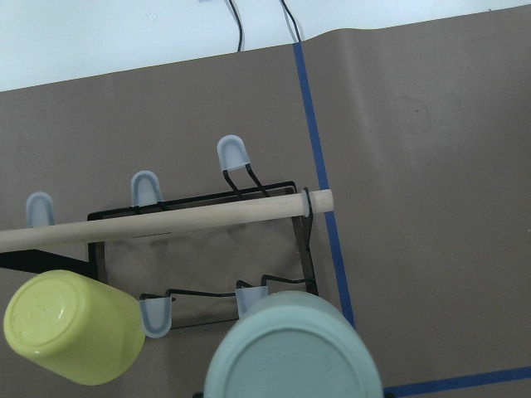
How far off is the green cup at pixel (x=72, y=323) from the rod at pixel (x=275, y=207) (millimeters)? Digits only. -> 147
